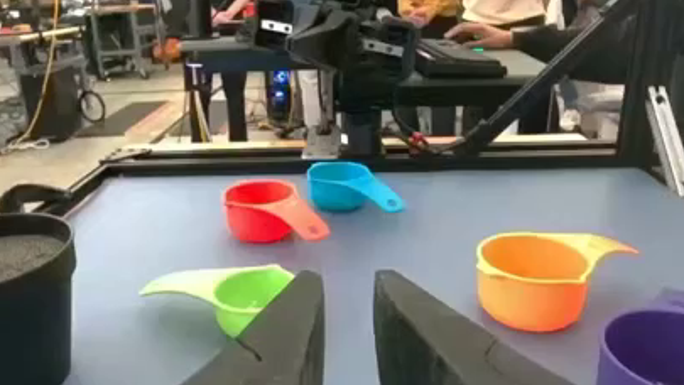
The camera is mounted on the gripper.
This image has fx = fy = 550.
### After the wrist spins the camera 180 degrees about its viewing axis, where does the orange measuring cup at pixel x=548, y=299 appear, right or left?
left

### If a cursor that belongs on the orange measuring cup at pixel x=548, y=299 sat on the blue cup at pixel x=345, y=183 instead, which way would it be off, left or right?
left

